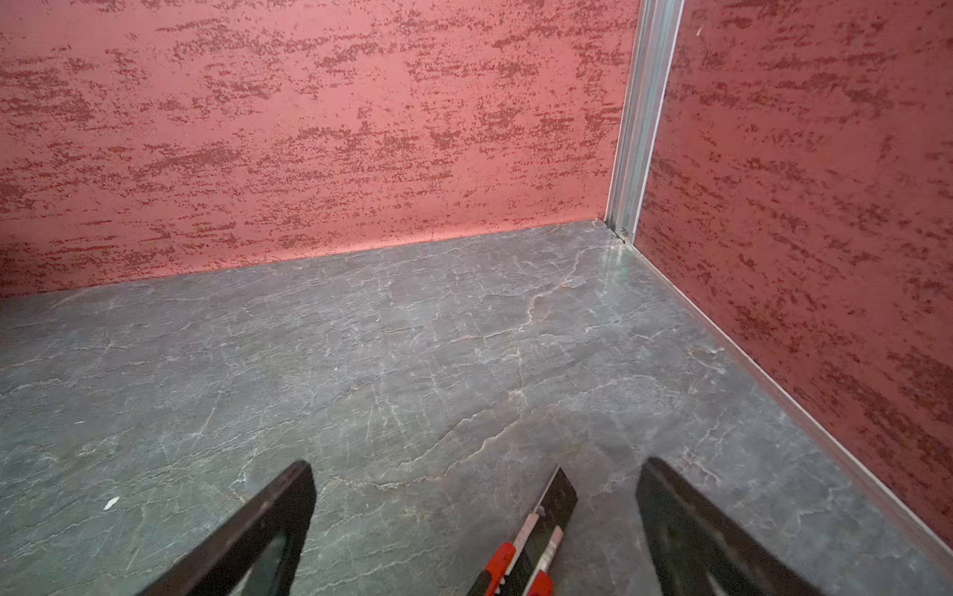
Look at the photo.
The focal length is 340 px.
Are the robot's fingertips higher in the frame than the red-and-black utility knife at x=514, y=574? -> Yes.
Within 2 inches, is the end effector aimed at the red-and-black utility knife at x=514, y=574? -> No.
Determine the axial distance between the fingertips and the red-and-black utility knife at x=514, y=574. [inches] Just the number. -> 1.0
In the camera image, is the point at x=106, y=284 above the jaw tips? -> Yes.
